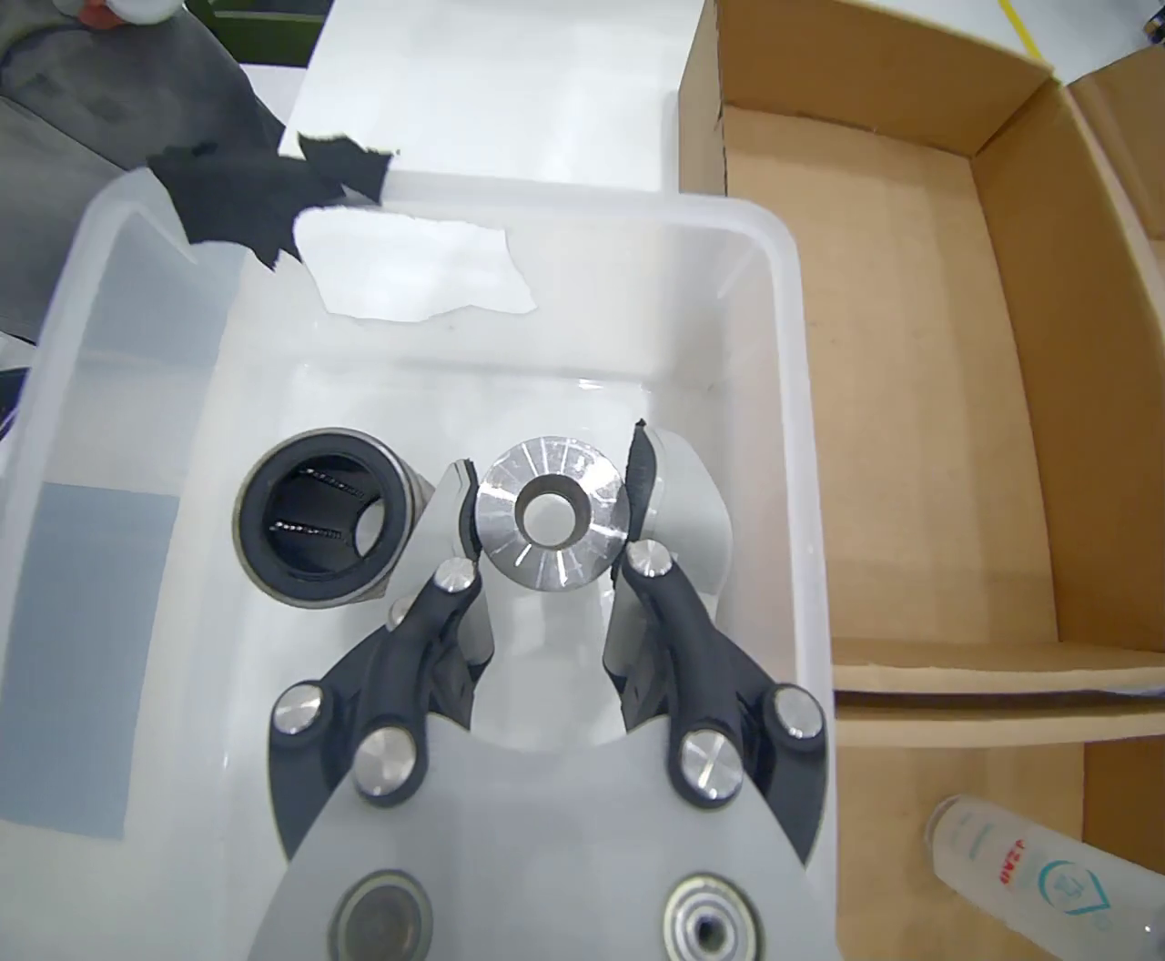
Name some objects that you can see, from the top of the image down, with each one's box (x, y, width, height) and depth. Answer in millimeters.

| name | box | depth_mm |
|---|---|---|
| clear plastic bin | [0, 170, 832, 791] | 166 |
| black cylindrical bearing | [234, 429, 197, 179] | 158 |

